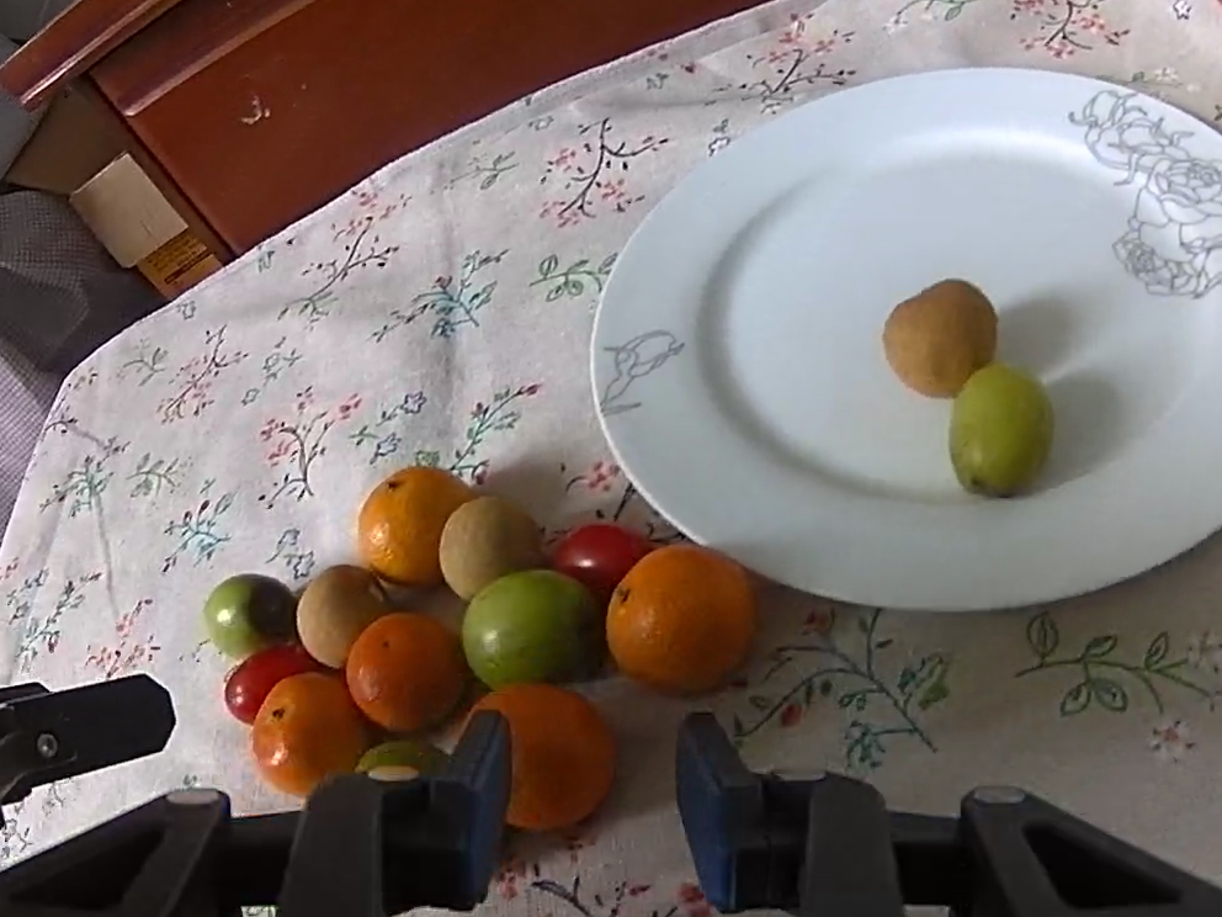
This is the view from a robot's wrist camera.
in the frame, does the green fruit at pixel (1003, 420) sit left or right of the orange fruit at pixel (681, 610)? Right
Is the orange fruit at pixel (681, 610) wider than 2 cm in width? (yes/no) Yes
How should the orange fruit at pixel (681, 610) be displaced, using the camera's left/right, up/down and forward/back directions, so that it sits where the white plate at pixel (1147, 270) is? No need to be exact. Right 13 cm, up 9 cm, forward 2 cm
